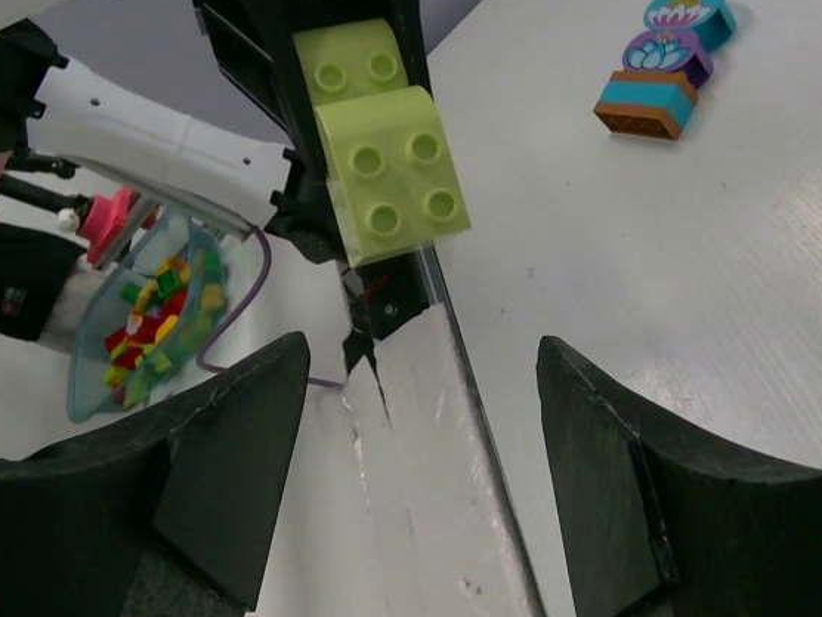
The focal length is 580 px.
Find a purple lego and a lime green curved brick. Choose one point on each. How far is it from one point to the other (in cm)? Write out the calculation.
Purple lego: pixel (661, 49), depth: about 44.0 cm
Lime green curved brick: pixel (395, 193), depth: about 15.3 cm
Offset across the image: about 23.4 cm
Depth offset = 44.0 - 15.3 = 28.7 cm
Distance = sqrt(offset across the image^2 + depth offset^2) = sqrt(23.4^2 + 28.7^2) = 37.0 cm
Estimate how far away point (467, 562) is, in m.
0.41
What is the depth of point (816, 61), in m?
0.38
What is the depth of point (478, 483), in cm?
43.4
